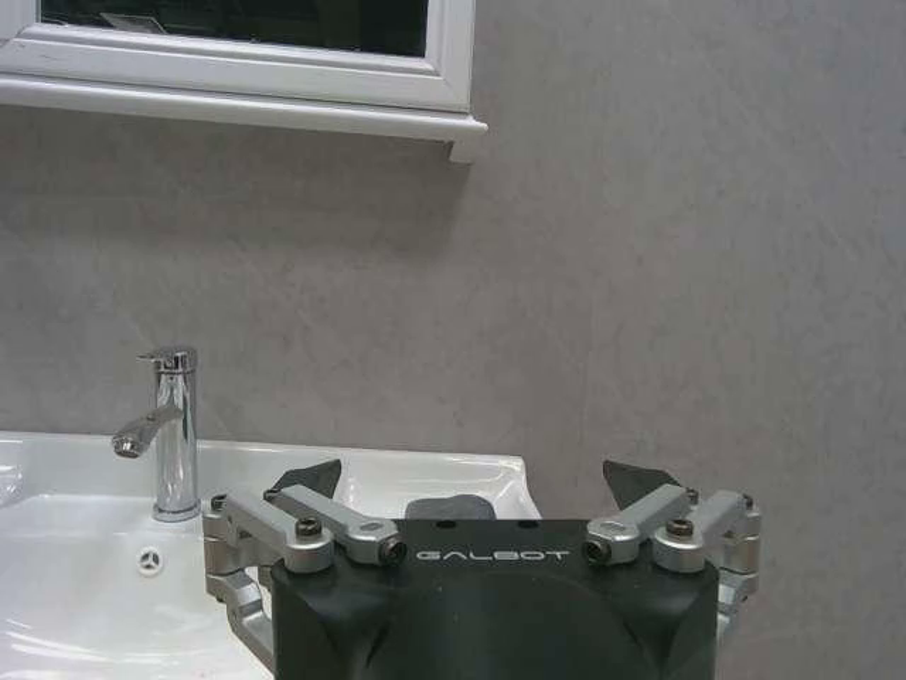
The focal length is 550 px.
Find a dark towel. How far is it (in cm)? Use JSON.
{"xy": [450, 505], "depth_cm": 59.9}
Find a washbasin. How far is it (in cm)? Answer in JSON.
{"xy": [57, 469], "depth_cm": 64.6}
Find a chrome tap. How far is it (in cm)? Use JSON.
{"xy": [174, 432], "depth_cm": 59.7}
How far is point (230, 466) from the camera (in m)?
0.663
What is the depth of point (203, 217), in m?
0.663
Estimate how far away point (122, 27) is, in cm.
56.7
